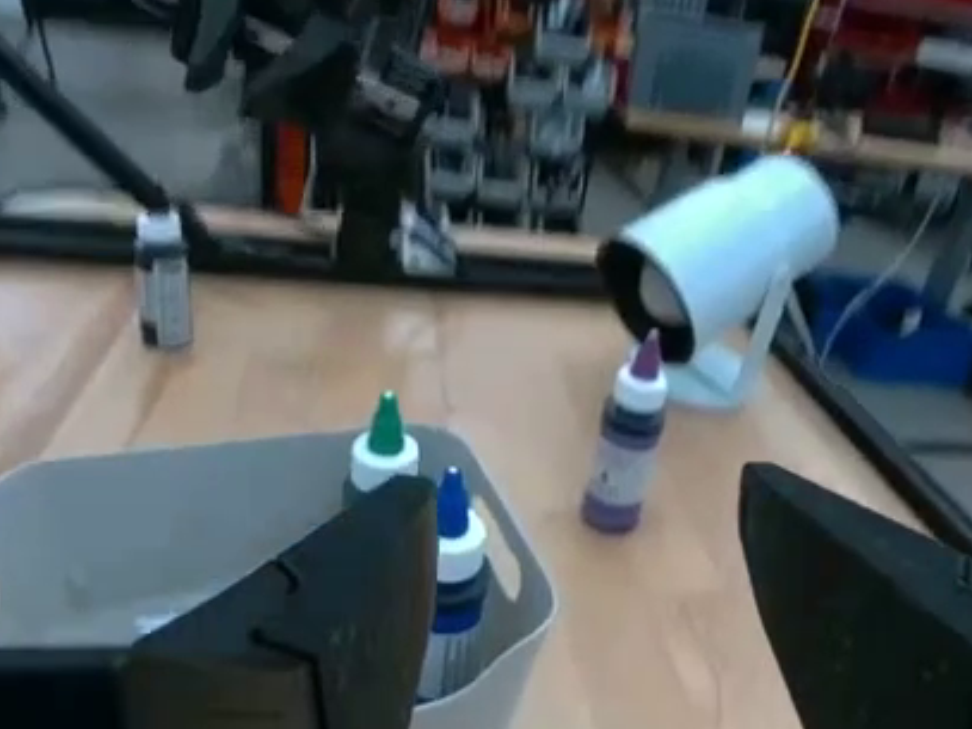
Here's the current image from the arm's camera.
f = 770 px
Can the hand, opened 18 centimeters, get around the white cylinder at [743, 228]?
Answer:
yes
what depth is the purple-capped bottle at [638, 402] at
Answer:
16.2 inches, roughly.
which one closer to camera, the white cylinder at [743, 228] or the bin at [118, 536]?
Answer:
The bin is closer.
